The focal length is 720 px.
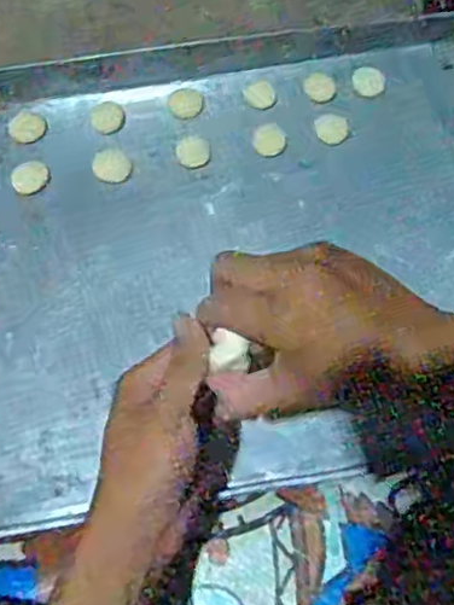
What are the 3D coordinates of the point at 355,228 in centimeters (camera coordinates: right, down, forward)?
(12.4, -7.1, 68.7)

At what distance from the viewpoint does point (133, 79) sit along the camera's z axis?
2.383ft

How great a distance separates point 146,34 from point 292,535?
0.59 meters

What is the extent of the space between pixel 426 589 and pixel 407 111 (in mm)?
443

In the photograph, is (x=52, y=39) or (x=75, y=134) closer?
(x=75, y=134)

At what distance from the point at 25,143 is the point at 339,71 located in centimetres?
32.5

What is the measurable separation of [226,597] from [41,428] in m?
0.19

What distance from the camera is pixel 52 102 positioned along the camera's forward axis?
71.8 centimetres

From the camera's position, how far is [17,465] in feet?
2.00

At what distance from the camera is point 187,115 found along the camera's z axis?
28.24 inches

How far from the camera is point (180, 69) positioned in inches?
28.77

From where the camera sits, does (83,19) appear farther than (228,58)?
Yes

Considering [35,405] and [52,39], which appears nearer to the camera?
[35,405]

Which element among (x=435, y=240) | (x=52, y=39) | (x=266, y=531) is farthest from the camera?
(x=52, y=39)

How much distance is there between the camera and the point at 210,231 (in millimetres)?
676

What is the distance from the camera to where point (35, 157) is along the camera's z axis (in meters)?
0.70

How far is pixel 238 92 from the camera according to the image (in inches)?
28.39

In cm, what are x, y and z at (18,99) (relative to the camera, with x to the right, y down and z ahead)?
(-20.9, -20.3, 71.2)

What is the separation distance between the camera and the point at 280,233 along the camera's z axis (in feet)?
2.21

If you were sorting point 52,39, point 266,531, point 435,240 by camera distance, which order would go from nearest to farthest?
1. point 266,531
2. point 435,240
3. point 52,39

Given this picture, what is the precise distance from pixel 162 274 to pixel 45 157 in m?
0.17

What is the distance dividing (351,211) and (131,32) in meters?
0.38

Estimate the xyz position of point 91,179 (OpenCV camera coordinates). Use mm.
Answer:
(-131, -120, 698)
